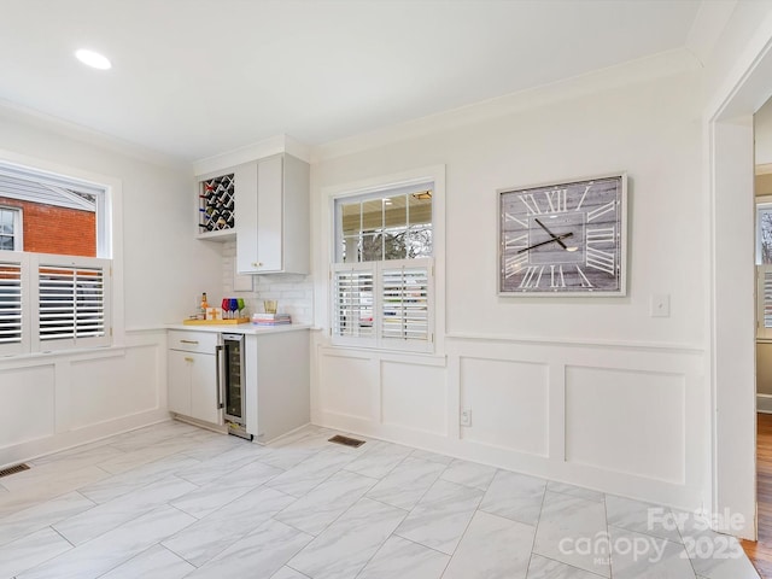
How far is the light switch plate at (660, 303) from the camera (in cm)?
207.6
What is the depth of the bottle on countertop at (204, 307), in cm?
380.5
